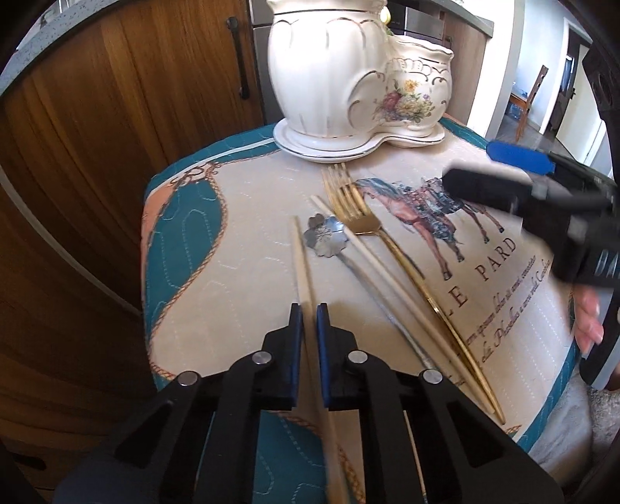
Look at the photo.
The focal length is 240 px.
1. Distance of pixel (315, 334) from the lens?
121 millimeters.
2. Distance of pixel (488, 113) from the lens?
708 millimeters.
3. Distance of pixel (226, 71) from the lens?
278 millimeters.
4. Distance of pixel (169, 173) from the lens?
209 millimeters.
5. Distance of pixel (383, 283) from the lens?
138 millimeters.
